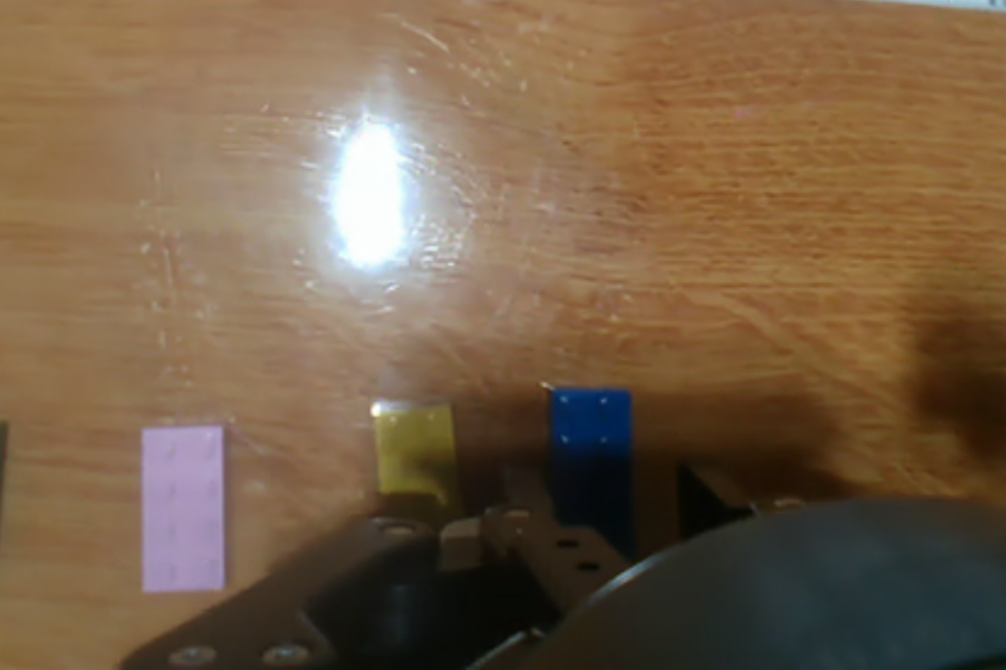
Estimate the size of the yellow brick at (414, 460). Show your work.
Actual size ≈ 1.8 cm
Endpoints: (414, 405), (414, 493)
Apparent size = 493 − 405 = 88 px
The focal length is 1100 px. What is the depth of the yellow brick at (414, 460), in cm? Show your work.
Depth = focal length × actual size ÷ apparent size = 1100 × 1.8 ÷ 88 = 22.5 cm
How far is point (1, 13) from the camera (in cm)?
23.7
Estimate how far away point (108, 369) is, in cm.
23.1
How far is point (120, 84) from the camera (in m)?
0.236
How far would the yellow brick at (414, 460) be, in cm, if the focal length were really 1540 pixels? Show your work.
Depth = focal length × actual size ÷ apparent size = 1540 × 1.8 ÷ 88 = 31.5 cm
